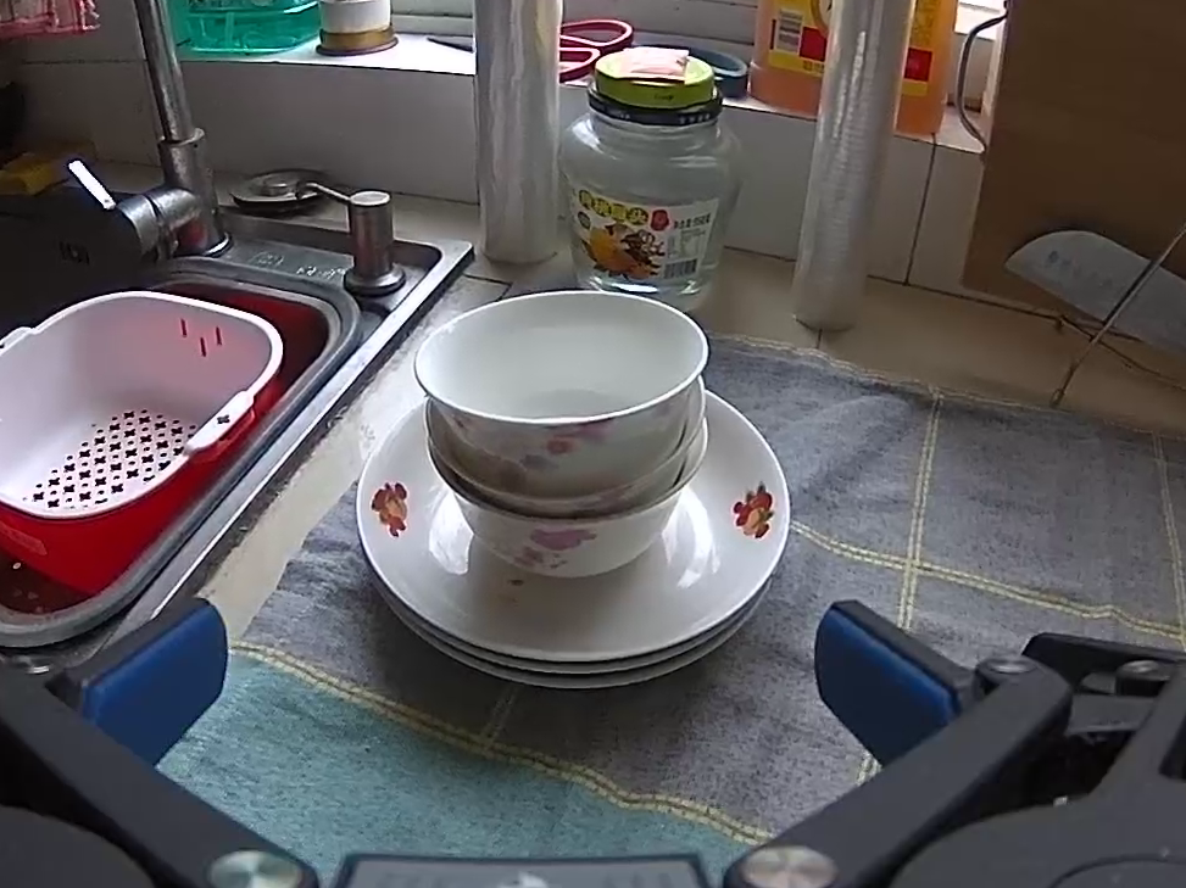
Would cropping away the right half of this picture keep the cleaver in view? Answer in JSON.
Answer:
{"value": "no"}
To slide the cleaver toward the centre of the photo, which side of it should you push on, left or right? Answer in JSON.
Answer:
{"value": "right"}
